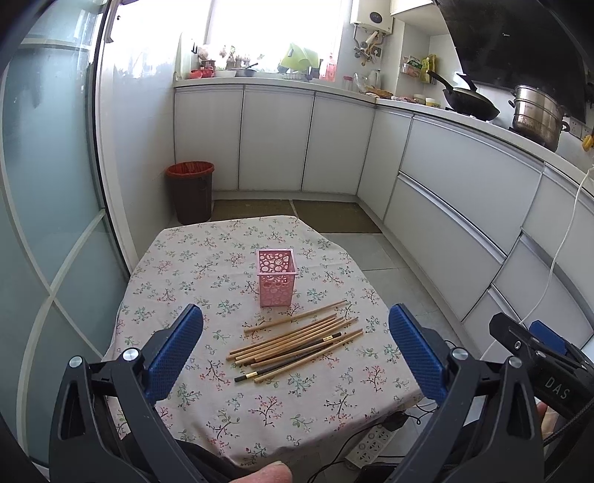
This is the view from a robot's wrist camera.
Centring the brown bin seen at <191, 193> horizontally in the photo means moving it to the right.
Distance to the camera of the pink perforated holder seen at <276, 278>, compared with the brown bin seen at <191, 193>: closer.
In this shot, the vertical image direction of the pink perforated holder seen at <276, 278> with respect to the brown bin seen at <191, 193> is down.
